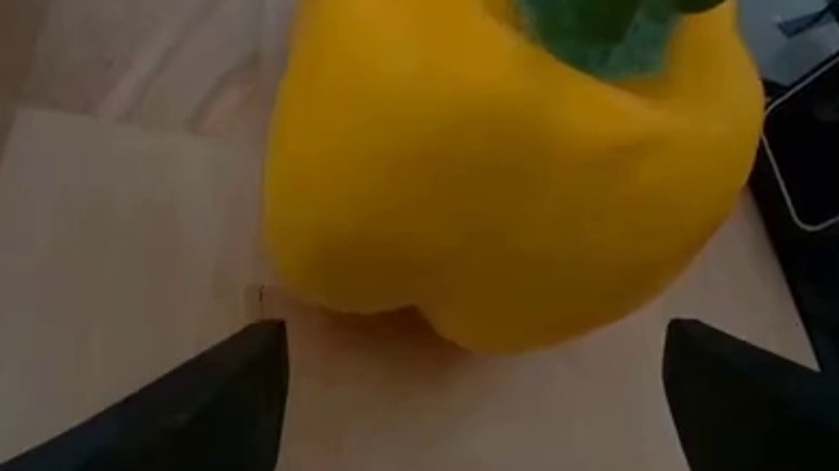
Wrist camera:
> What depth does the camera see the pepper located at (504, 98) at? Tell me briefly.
Roughly 0.088 m from the viewpoint.
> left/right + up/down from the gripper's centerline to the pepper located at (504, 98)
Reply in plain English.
0.000 m to the right and 0.041 m up to line up with the pepper located at (504, 98).
